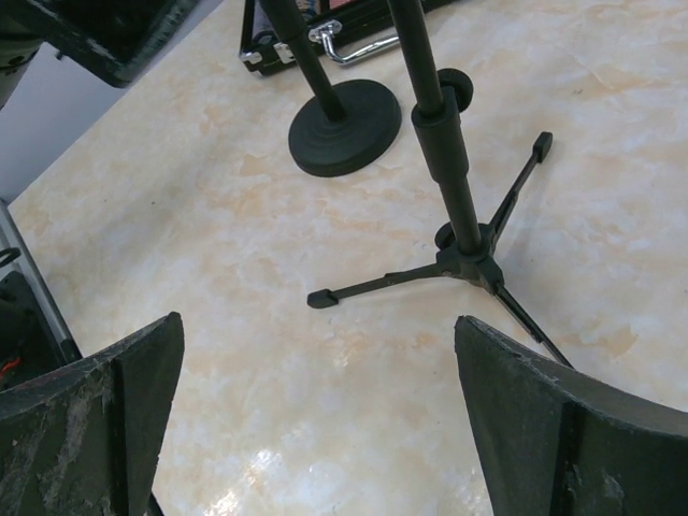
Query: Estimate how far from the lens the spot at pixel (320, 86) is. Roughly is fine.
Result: The depth is 15 inches.
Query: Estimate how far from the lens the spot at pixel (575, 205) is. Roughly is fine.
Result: The depth is 13 inches.
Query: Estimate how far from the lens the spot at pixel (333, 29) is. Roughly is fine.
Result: The depth is 19 inches.
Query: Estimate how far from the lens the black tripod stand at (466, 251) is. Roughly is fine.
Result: The depth is 11 inches.
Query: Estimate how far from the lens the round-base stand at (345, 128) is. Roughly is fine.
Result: The depth is 16 inches.
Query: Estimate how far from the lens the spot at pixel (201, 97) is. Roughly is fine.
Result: The depth is 23 inches.
